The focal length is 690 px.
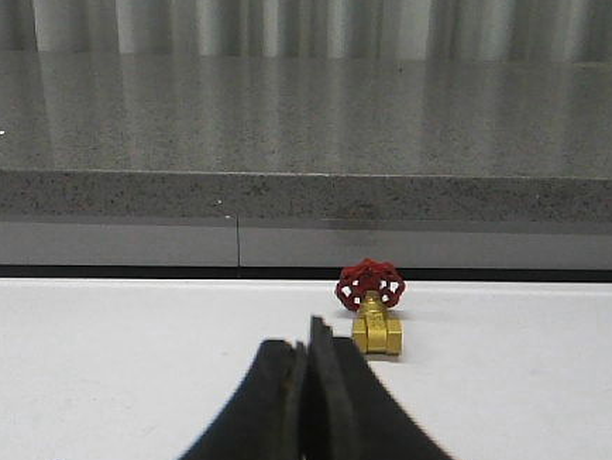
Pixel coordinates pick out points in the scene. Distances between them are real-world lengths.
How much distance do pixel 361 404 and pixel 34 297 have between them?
0.522m

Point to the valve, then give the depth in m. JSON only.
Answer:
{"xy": [370, 312], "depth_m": 0.495}

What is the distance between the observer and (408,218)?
0.576 m

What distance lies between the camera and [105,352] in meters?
0.492

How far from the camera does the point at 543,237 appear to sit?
58.7 cm

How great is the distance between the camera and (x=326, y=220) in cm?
58.0

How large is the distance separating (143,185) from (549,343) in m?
0.337

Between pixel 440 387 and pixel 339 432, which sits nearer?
pixel 339 432

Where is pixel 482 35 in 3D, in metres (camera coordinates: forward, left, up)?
(1.073, -0.274, 0.300)

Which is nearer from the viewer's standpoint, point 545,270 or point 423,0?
point 545,270

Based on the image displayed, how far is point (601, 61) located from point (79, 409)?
3.224ft

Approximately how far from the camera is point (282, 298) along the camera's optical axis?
56.8 cm

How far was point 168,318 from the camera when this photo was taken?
53.7 centimetres

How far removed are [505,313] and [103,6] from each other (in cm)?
84.5

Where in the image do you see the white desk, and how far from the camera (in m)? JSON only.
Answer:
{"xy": [64, 384], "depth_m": 0.457}

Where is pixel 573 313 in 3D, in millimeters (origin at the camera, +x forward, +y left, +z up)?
(551, -211, -66)

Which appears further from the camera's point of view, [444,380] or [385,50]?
[385,50]

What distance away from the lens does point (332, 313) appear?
1.788 feet

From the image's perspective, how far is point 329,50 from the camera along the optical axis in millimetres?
1075
